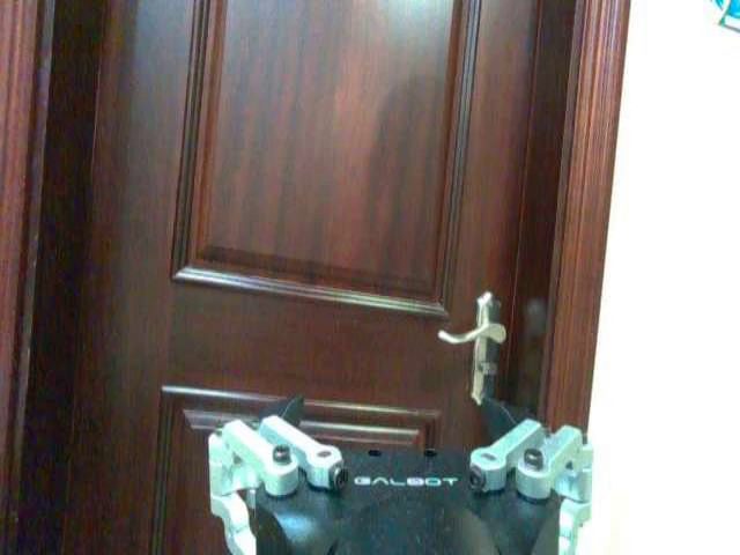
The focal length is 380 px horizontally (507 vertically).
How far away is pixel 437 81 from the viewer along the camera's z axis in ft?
1.955

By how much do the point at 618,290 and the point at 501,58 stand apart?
1.059 feet

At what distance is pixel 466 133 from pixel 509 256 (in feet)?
0.532

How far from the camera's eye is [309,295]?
55.7 cm

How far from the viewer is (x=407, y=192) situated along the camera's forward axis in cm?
58.9

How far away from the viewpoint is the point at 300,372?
1.838ft

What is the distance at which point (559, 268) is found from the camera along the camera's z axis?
526mm

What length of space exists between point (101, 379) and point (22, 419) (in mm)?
93

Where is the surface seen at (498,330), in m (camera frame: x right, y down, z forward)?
(0.182, 0.060, 0.569)

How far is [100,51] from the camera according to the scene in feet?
1.642

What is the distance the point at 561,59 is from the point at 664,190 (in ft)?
0.695

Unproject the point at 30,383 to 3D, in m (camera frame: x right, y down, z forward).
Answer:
(-0.392, 0.091, 0.425)

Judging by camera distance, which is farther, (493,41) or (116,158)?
(493,41)

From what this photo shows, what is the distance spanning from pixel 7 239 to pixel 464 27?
63.2 cm

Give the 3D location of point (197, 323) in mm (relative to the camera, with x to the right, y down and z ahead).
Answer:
(-254, 49, 531)

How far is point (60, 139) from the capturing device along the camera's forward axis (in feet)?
1.459

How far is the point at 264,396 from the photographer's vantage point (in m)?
0.552

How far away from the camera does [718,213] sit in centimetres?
57.9

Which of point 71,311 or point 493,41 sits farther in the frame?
point 493,41

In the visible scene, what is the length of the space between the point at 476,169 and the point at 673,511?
493 mm
